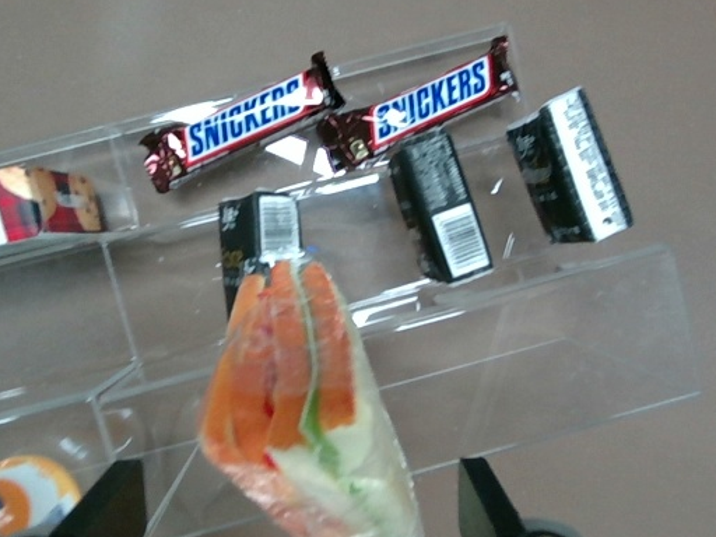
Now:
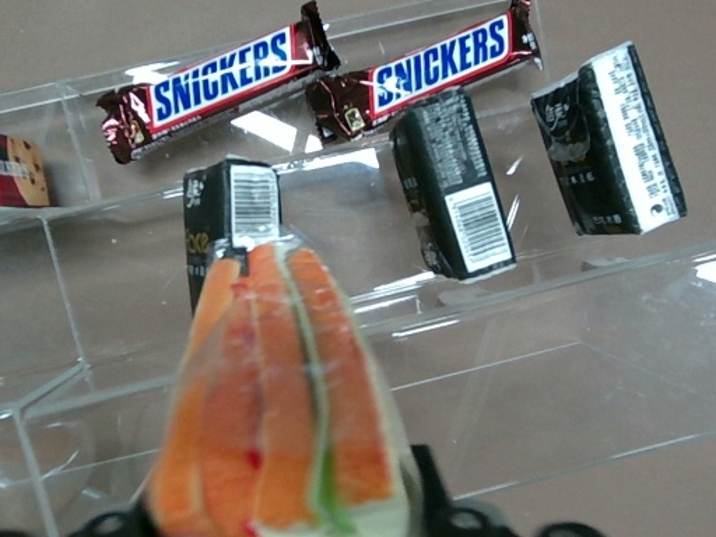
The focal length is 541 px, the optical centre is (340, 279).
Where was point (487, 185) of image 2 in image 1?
[467, 206]
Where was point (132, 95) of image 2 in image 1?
[170, 136]
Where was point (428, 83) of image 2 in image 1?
[421, 117]
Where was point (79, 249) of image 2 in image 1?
[127, 267]
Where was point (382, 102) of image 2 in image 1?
[382, 134]
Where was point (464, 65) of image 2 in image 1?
[452, 100]
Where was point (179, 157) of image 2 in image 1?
[210, 185]
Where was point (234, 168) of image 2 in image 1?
[262, 198]
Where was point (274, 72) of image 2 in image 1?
[290, 112]
